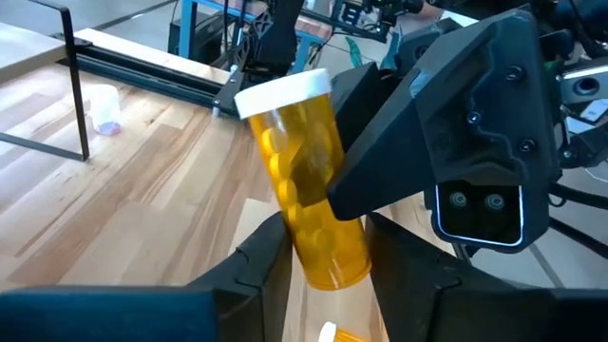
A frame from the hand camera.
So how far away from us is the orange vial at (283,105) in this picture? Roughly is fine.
0.08 m
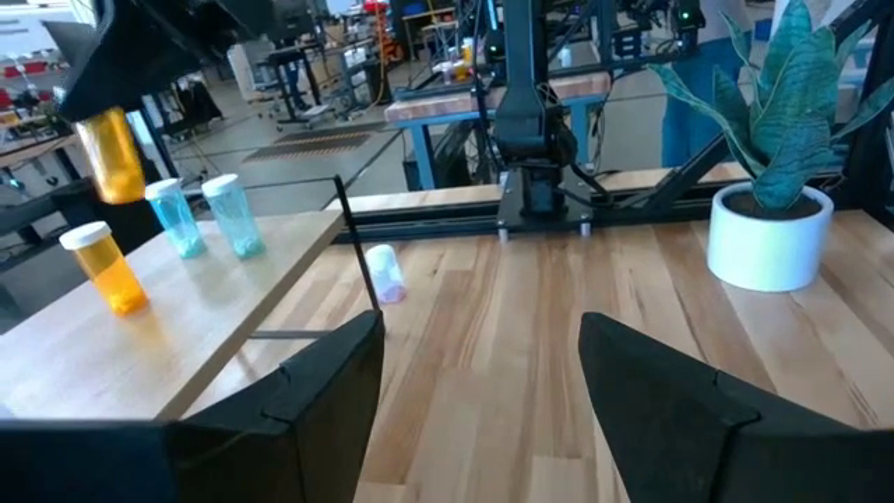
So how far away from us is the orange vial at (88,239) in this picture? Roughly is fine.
0.29 m
